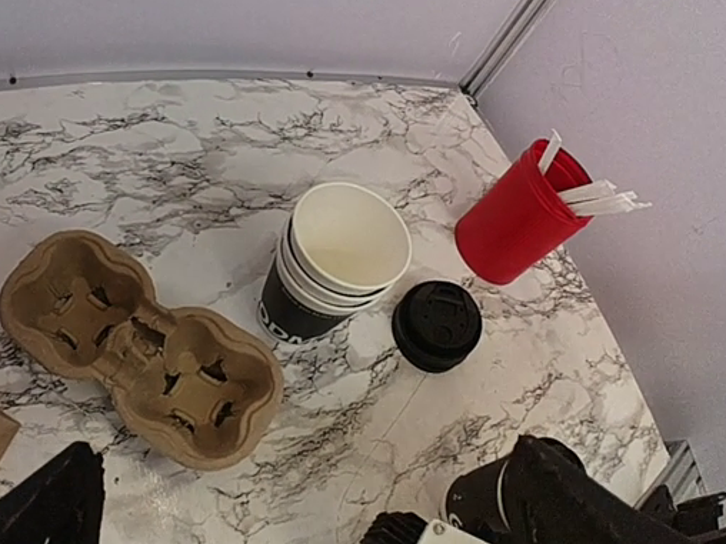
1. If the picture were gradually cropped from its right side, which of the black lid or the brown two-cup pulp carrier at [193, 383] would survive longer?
the brown two-cup pulp carrier
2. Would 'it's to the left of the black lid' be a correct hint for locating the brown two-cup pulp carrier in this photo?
yes
